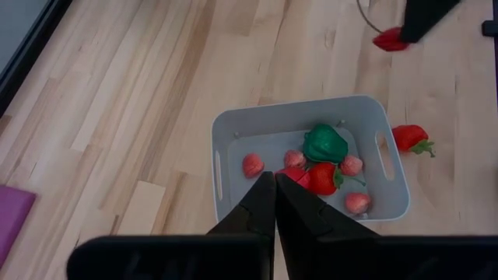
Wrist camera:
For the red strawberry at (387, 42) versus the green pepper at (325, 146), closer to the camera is the red strawberry.
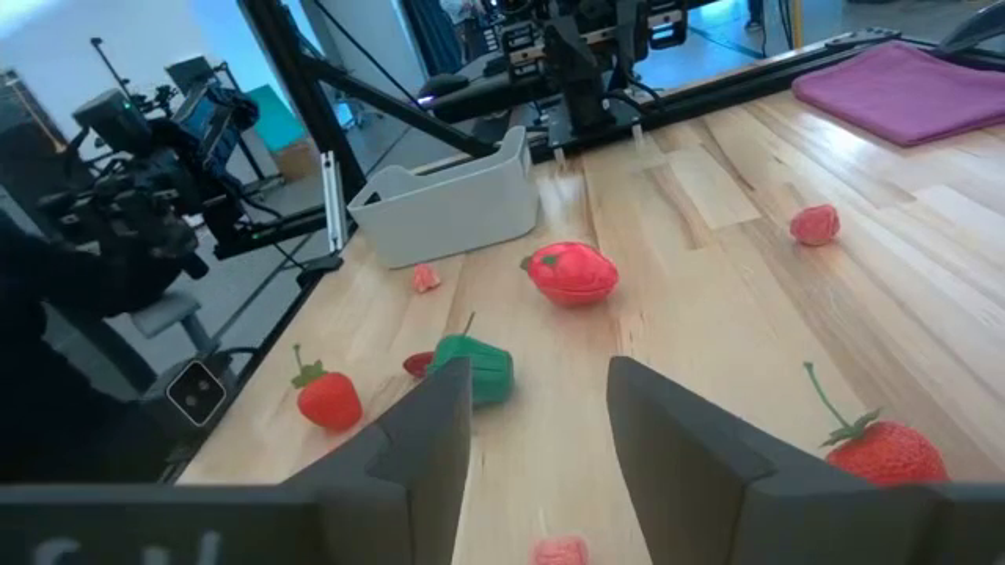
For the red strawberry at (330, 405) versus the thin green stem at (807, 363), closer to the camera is the thin green stem.
